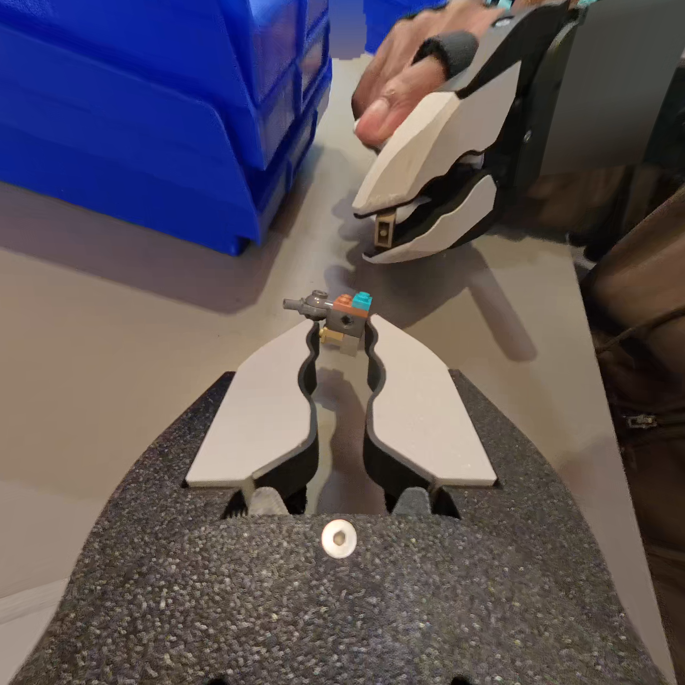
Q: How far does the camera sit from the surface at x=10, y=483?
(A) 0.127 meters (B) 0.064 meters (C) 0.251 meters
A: A
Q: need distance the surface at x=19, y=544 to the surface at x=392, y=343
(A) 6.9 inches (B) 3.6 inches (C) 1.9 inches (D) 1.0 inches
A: A
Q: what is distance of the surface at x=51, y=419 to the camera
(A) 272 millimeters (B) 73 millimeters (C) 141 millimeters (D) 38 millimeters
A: C
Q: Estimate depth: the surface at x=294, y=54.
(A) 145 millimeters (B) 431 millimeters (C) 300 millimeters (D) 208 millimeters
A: A
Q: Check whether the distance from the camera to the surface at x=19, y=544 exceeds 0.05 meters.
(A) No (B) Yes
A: B
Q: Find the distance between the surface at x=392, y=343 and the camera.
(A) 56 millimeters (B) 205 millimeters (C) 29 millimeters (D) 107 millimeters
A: D
